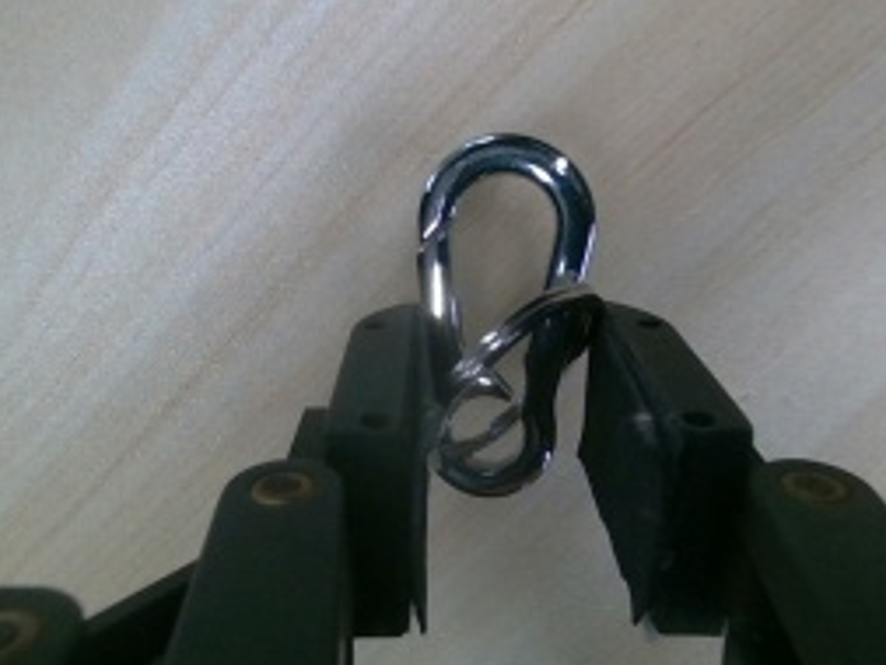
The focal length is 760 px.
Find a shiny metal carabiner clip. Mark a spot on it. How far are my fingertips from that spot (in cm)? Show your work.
Where the fingertips would meet: pixel (499, 369), depth ≈ 11.4 cm
Shiny metal carabiner clip: pixel (551, 323), depth ≈ 9.8 cm
Ahead = object depth - fingertip depth = 9.8 - 11.4 = -1.6 cm
Right of the fingertips ≈ 0.5 cm
Down from the fingertips ≈ -0.7 cm
Total distance = √(ahead² + right² + down²) = √((-1.6)² + 0.5² + (-0.7)²) = 1.8 cm
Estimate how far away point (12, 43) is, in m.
0.110
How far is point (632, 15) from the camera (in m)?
0.115
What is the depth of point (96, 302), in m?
0.119
